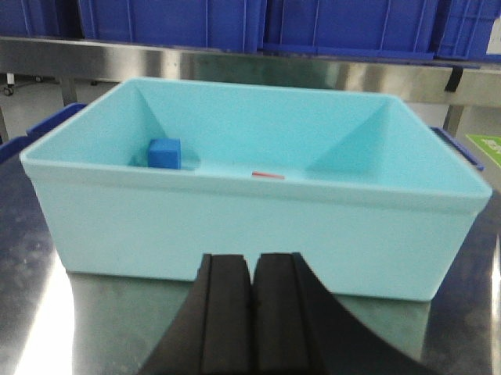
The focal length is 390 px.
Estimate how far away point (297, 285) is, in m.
0.09
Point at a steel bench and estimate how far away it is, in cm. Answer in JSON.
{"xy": [46, 298], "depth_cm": 28.7}
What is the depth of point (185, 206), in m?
0.27
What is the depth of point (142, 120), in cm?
48.1
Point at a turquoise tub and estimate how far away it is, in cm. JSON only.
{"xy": [234, 226], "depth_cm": 27.7}
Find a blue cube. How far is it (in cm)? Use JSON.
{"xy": [166, 153], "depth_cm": 44.1}
